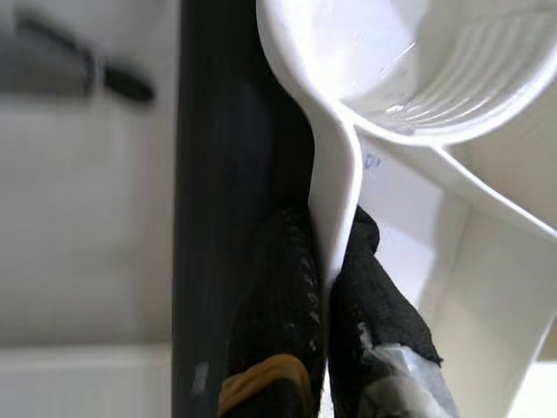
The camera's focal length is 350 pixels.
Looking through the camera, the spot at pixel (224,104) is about 3.6 inches away.
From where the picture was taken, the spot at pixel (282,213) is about 3.1 inches away.
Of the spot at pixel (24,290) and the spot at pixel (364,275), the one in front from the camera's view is the spot at pixel (364,275).
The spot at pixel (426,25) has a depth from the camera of 4.0 inches.
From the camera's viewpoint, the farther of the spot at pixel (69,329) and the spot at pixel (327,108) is the spot at pixel (69,329).
